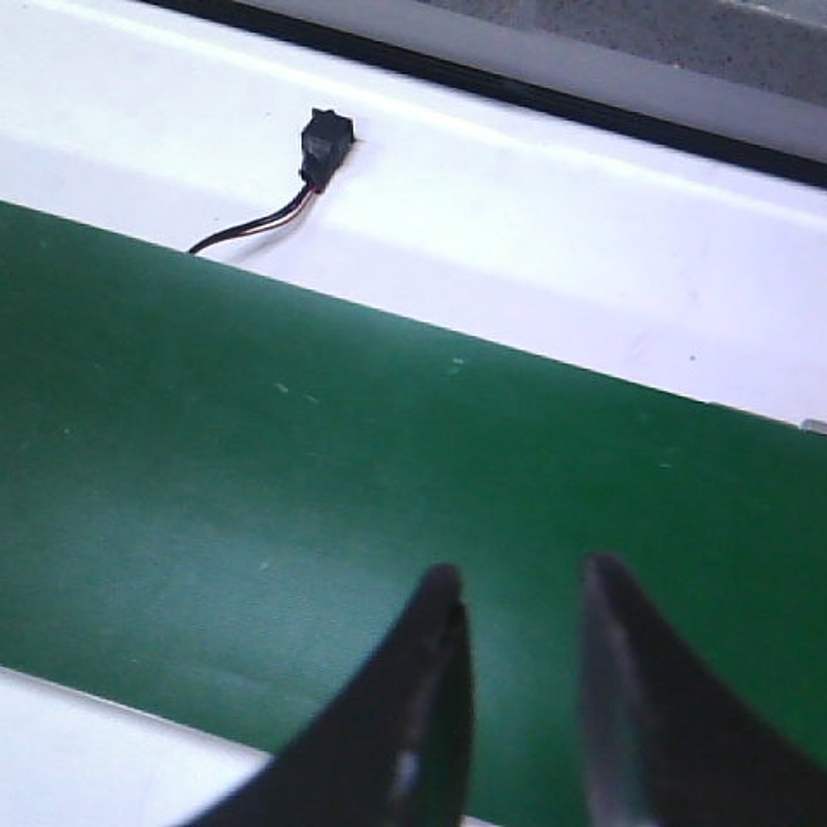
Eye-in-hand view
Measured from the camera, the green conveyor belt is 28.2 cm away.
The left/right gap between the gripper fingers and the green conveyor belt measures 10.0 cm left.
